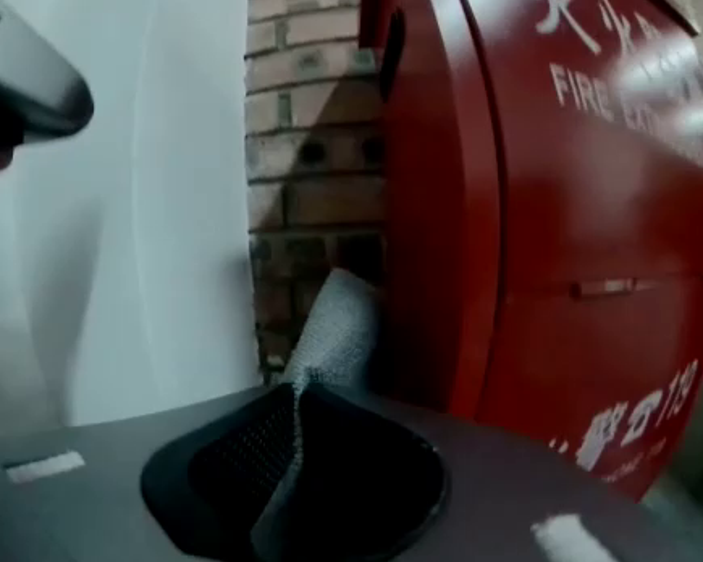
Q: Please report the distance between the lens and the grey cloth at pixel (330, 335). I need it in m. Reply in plain English.
A: That's 0.126 m.
Q: Which is the far one, the spot at (521, 341) or the spot at (154, 299)? Reply in plain English.
A: The spot at (154, 299) is the farther one.
Q: Tell me how far into the scene the spot at (311, 75) sits, measured from the camera. I need it in m. Reply in plain English.
A: Depth: 0.242 m.
Q: Depth of the spot at (185, 84) from the viewer? I need it in m. Reply in plain English.
A: Roughly 0.137 m.
Q: is the spot at (404, 139) further away than 0.4 m from cam
True or false?
A: false
Q: Can you see whether the spot at (432, 267) or the spot at (309, 150) is farther from the camera? Reply in plain English.
A: The spot at (309, 150) lies farther out.
Q: Calculate the distance from the grey cloth at pixel (330, 335) to the spot at (404, 139). I need it in m. Reply in plain English.
A: About 0.146 m, straight-line.
